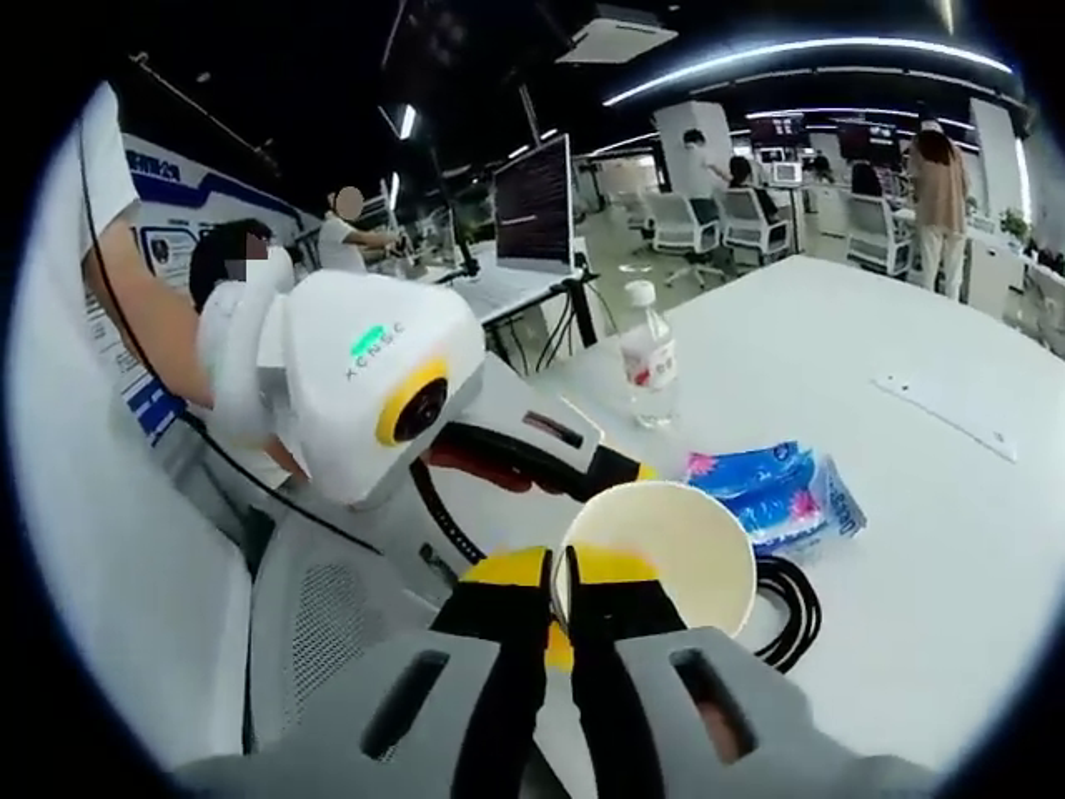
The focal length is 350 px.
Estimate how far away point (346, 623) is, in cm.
24.9
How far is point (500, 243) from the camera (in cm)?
77.4
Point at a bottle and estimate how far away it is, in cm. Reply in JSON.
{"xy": [649, 348], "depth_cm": 35.1}
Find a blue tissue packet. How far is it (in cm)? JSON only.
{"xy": [789, 498], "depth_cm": 24.5}
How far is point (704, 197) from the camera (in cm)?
264.6
